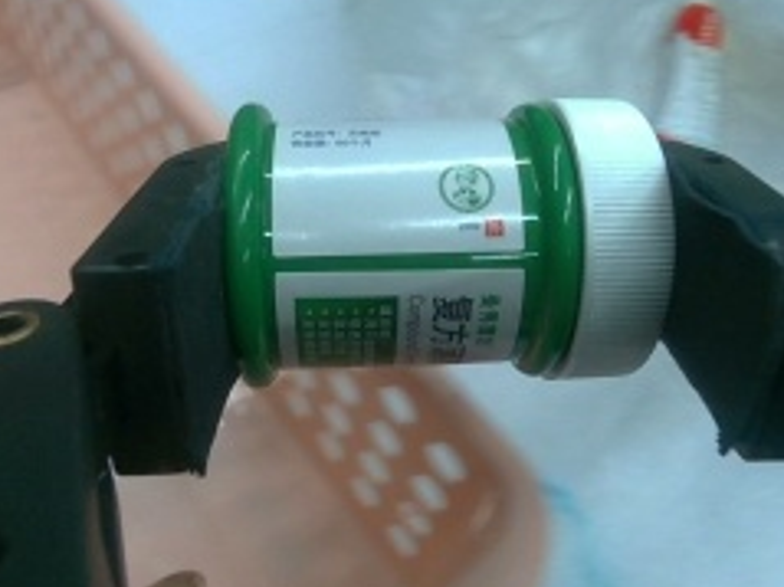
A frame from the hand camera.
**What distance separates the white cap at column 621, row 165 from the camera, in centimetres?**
8.5 cm

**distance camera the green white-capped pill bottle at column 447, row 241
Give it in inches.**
3.2 in

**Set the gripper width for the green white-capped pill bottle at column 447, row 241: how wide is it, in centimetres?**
3.1 cm

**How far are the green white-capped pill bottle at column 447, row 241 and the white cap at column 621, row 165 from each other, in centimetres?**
2.3 cm

